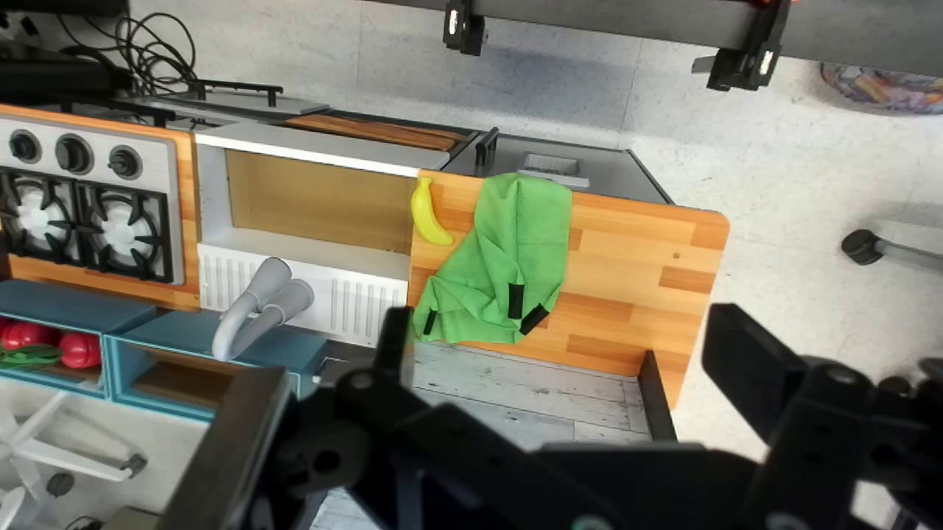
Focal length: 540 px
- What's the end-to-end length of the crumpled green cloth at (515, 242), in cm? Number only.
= 23.8
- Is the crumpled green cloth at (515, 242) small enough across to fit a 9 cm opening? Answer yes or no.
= no
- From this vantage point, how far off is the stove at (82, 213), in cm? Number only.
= 85.2
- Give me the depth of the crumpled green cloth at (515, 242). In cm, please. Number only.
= 68.2
